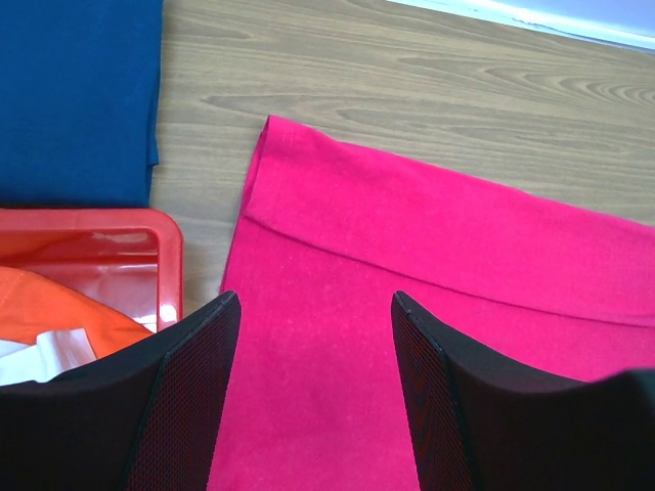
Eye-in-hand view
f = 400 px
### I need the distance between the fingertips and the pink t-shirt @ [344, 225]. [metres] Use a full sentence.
The pink t-shirt is located 0.200 m from the end effector's fingertips.

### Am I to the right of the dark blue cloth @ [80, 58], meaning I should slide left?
Yes

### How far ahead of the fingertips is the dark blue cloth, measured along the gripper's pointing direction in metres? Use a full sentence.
In the gripper's forward direction, the gap from the tips to the dark blue cloth measures 0.228 m.

